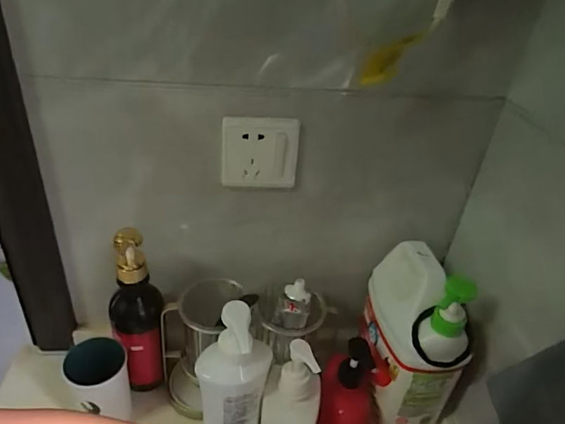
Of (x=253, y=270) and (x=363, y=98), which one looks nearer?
(x=363, y=98)

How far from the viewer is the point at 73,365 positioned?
0.523m

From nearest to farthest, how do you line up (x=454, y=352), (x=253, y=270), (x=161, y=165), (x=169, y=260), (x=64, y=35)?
(x=64, y=35) → (x=454, y=352) → (x=161, y=165) → (x=169, y=260) → (x=253, y=270)

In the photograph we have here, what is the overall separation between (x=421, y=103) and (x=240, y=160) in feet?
0.672

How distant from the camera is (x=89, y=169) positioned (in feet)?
1.658

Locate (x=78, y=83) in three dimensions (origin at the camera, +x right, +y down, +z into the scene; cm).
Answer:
(-20.4, -12.9, 43.8)

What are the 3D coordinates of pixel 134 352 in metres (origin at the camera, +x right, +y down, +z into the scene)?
(-0.185, 0.176, 0.544)

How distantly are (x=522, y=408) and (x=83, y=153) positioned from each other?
1.571 ft

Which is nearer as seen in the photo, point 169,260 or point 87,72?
point 87,72

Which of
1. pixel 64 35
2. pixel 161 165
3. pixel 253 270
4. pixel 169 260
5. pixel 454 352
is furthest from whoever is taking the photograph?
pixel 253 270

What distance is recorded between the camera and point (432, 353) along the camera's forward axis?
46.7cm

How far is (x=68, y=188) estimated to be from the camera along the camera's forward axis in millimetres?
513

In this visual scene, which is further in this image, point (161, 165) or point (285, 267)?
point (285, 267)

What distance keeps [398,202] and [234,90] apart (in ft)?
0.836

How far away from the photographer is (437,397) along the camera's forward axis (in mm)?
515

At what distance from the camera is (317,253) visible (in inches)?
24.60

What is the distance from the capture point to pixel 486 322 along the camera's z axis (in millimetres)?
507

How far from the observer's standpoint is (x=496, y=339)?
48.8cm

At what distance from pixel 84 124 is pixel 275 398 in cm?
36.0

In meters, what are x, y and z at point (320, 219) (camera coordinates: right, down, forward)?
(0.049, 0.010, 0.587)

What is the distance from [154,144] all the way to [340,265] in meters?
0.307

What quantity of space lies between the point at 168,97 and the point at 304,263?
29.9cm

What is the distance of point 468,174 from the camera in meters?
0.552
